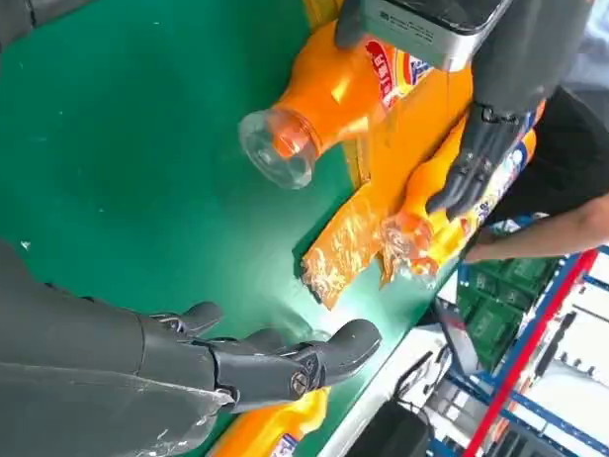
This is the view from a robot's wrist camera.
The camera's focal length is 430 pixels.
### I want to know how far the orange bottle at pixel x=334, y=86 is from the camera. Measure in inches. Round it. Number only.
11

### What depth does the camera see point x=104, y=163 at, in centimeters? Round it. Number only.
24

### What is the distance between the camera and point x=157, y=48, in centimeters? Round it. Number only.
24

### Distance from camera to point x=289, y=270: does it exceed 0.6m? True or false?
false

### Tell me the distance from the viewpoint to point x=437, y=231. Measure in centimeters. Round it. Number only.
51

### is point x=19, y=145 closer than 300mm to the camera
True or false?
true

